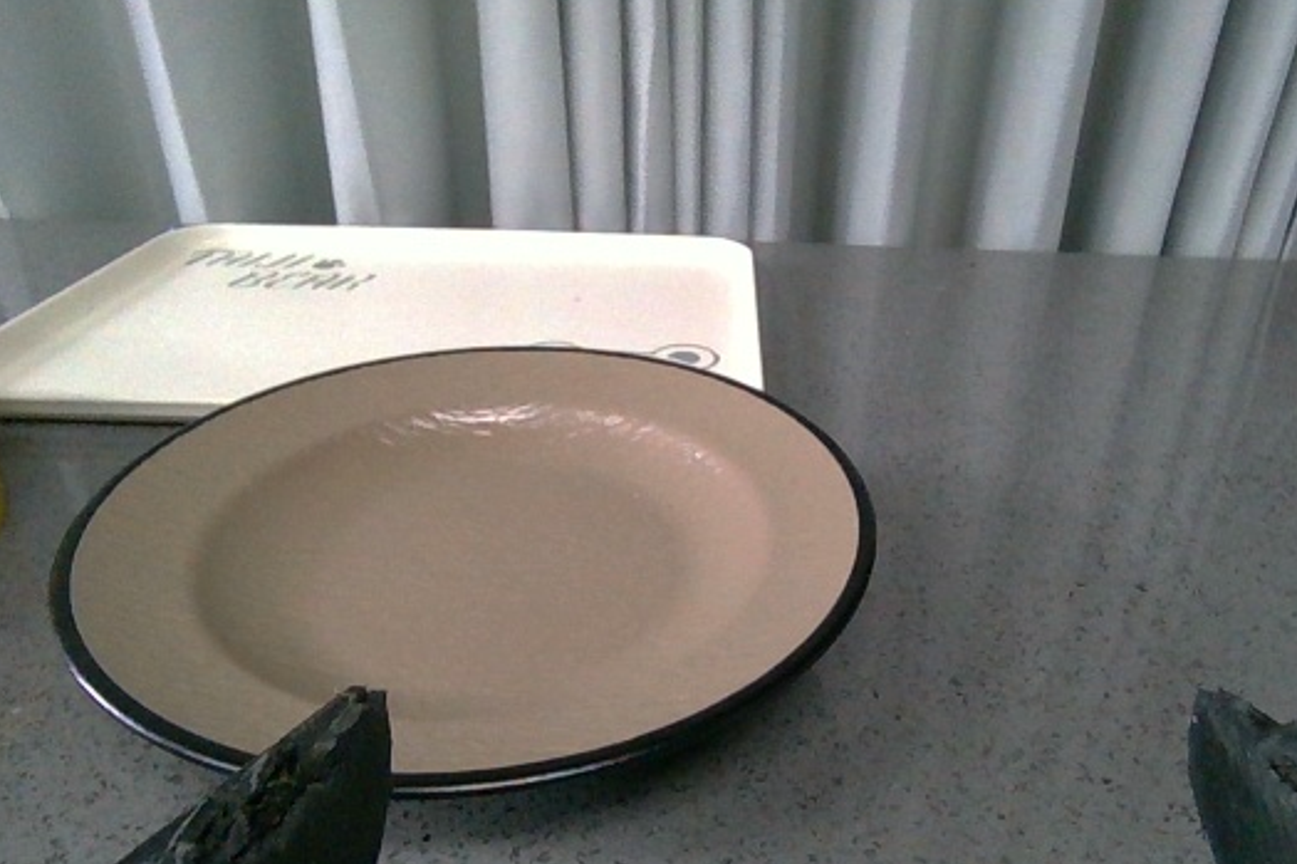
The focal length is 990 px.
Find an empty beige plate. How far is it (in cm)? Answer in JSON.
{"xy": [491, 550], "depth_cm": 32.5}
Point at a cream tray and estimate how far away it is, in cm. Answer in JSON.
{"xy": [342, 313], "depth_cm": 56.3}
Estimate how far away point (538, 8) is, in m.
0.625
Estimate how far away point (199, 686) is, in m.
0.226
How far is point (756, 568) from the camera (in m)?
0.291
